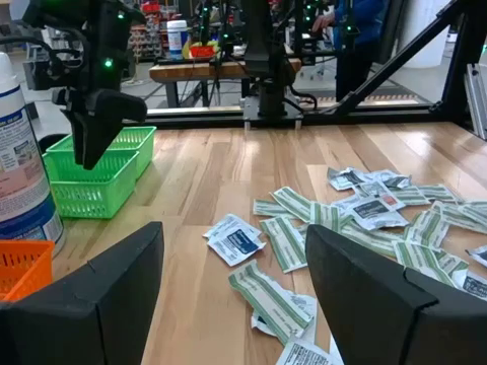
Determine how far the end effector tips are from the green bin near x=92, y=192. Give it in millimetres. 341 mm
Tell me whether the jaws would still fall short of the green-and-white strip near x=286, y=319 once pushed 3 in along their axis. yes
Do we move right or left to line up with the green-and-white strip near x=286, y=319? right
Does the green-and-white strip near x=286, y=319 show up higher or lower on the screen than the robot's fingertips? lower
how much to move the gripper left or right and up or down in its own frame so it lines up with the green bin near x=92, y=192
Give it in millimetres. left 159 mm, down 92 mm
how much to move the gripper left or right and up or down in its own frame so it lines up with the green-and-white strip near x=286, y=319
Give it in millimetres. right 52 mm, down 144 mm
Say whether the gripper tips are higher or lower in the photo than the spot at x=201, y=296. higher
